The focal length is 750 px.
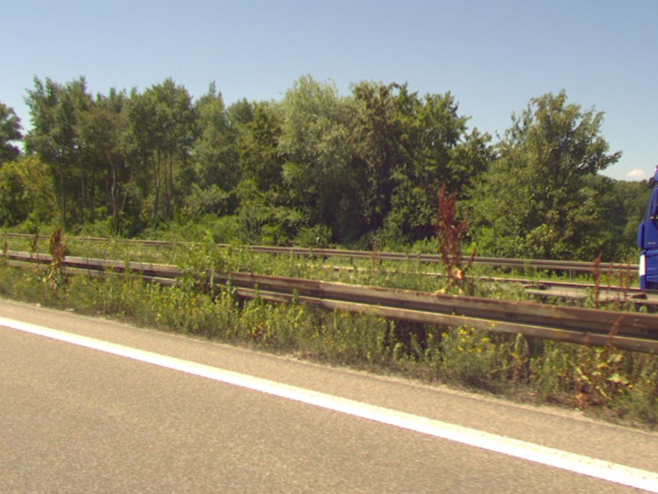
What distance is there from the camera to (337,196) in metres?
42.7

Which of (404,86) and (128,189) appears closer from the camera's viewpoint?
(404,86)

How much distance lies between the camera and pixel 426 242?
39.6 meters

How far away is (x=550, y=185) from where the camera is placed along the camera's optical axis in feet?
105

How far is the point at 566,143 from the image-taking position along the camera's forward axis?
32565 millimetres

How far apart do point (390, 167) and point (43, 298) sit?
2850 centimetres

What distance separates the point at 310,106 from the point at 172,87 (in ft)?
71.0

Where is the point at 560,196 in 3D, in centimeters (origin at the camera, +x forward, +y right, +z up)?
(3159, 996, 211)

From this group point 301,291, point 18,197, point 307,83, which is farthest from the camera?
point 18,197

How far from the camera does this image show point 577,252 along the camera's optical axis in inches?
1287

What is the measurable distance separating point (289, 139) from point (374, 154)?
583 cm

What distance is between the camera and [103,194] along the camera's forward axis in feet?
235

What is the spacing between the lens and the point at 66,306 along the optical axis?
1291 cm

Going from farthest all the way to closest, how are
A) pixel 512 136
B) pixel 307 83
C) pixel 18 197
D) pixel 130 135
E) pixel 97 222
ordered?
1. pixel 18 197
2. pixel 97 222
3. pixel 130 135
4. pixel 307 83
5. pixel 512 136

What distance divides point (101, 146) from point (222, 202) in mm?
17473

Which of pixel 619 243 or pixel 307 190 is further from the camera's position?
pixel 307 190

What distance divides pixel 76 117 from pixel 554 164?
147ft

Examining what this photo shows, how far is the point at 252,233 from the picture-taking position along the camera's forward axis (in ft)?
151

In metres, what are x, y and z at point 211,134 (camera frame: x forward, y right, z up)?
(55.94, -8.69, 8.19)

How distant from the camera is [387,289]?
9.13 metres

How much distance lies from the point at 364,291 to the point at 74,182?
65889 millimetres

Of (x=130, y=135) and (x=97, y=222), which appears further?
(x=97, y=222)

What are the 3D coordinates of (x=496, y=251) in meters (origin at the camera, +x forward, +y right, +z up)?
(33.18, 7.53, -0.18)
